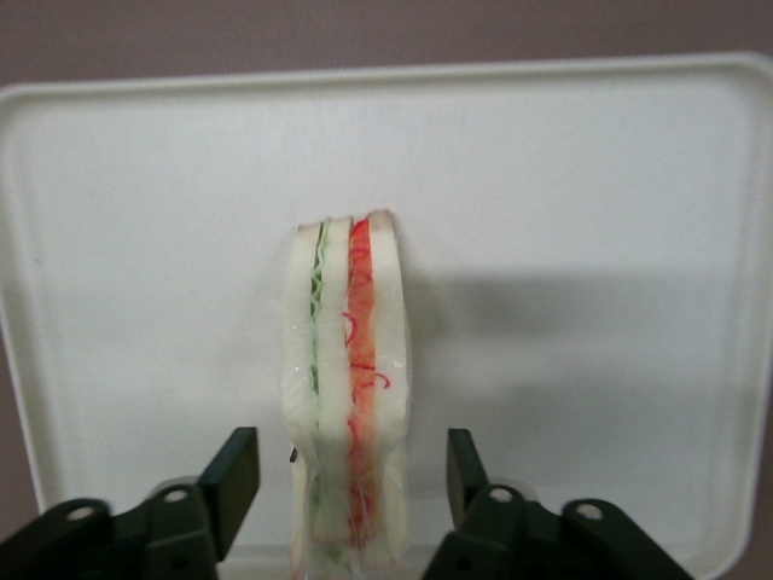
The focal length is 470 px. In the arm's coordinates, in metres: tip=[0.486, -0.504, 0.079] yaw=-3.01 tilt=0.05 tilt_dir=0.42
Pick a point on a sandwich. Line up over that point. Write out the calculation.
Sandwich: pixel (352, 387)
Spot straight below the gripper: (355, 446)
Gap right in the picture ≈ -0.001 m
Gap up in the picture ≈ 0.019 m
Picture right, in the arm's axes = (cos(yaw), sin(yaw)) = (cos(-3.01), sin(-3.01)) = (-0.991, -0.131)
Picture up, in the arm's axes = (-sin(yaw), cos(yaw)) = (0.131, -0.991)
Move = gap right × picture right + gap up × picture up = -0.001 × (-0.991, -0.131) + 0.019 × (0.131, -0.991) = (0.003, -0.019) m
New position = tip + move = (0.486, -0.504) + (0.003, -0.019) = (0.489, -0.523) m
Distance to move = √(0.003² + (-0.019)²) = 0.019 m
Lined up already (within 0.02 m)? 0.019 < 0.02, so yes
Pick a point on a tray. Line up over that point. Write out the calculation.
Tray: pixel (580, 242)
Spot straight below the gripper: (355, 446)
Gap right in the picture ≈ 0.101 m
Gap up in the picture ≈ 0.065 m
Picture right, in the arm's axes = (cos(yaw), sin(yaw)) = (cos(-3.01), sin(-3.01)) = (-0.991, -0.131)
Picture up, in the arm's axes = (-sin(yaw), cos(yaw)) = (0.131, -0.991)
Move = gap right × picture right + gap up × picture up = 0.101 × (-0.991, -0.131) + 0.065 × (0.131, -0.991) = (-0.092, -0.078) m
New position = tip + move = (0.486, -0.504) + (-0.092, -0.078) = (0.394, -0.582) m
Distance to move = √((-0.092)² + (-0.078)²) = 0.121 m
Lined up already (within 0.02 m)? 0.121 ≥ 0.02, so no
